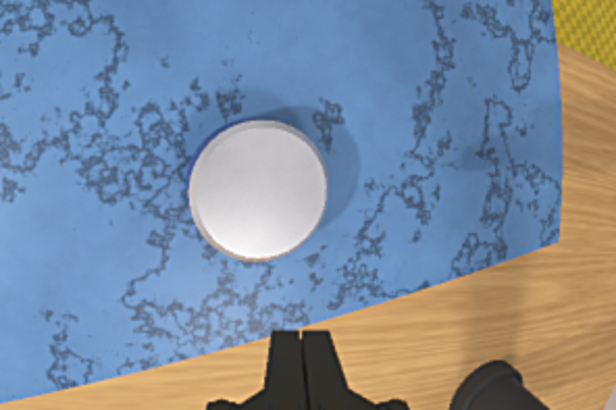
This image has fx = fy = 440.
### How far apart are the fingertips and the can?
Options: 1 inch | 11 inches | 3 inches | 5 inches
5 inches

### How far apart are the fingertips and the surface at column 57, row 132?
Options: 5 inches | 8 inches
8 inches

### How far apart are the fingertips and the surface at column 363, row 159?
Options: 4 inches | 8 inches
8 inches

